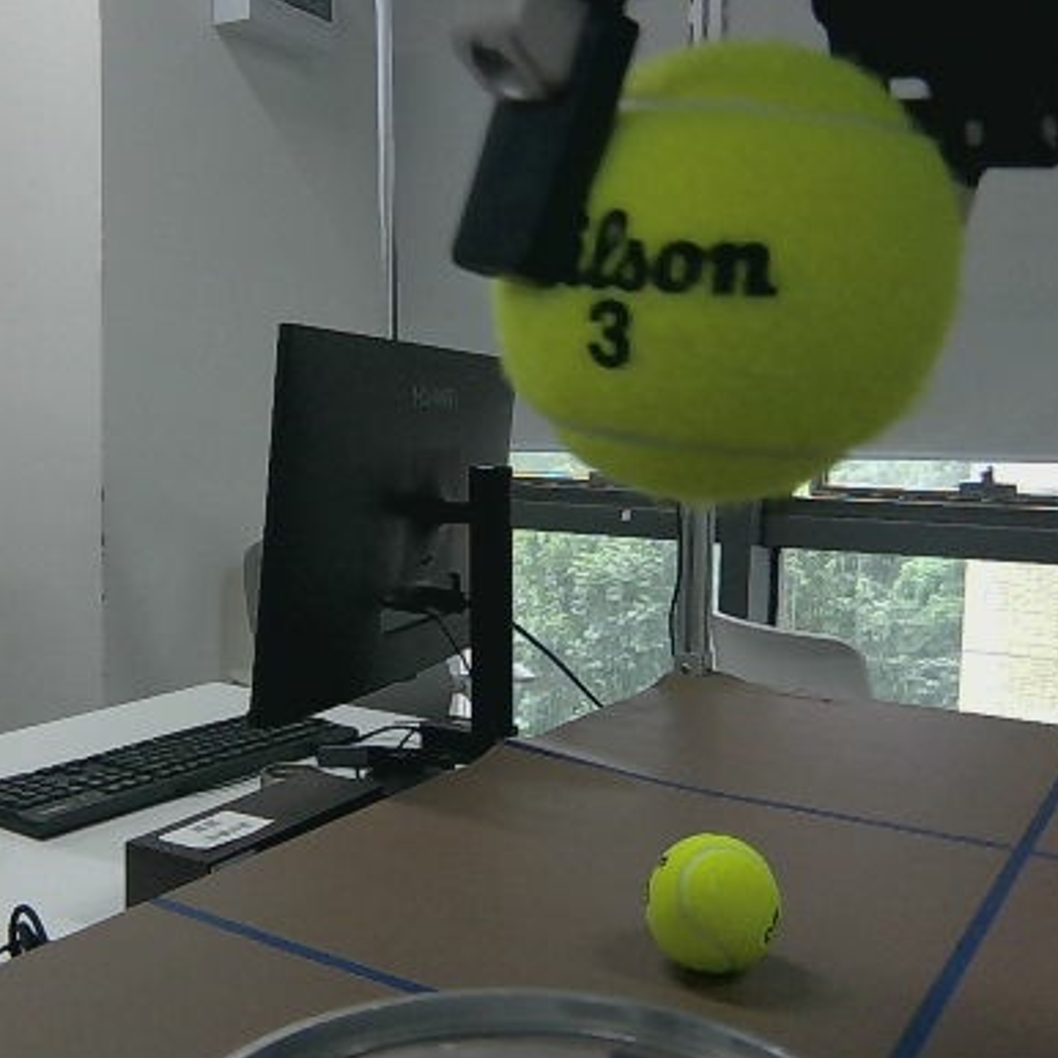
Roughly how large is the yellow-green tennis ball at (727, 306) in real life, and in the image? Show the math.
Physical size ≈ 7.8 cm
Opposite edges: (617, 478), (875, 77)
Apparent size = √((875 − 617)² + (478 − 77)²) = 477 px
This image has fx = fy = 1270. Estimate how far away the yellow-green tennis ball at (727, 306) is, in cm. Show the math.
Depth = focal length × physical size ÷ apparent size = 1270 × 7.8 ÷ 477 = 20.8 cm
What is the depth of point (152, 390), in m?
2.450
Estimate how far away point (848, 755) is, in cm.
105.7
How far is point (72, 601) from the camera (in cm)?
242.0
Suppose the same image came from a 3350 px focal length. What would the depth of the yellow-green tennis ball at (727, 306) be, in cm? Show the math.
Depth = focal length × physical size ÷ apparent size = 3350 × 7.8 ÷ 477 = 54.8 cm
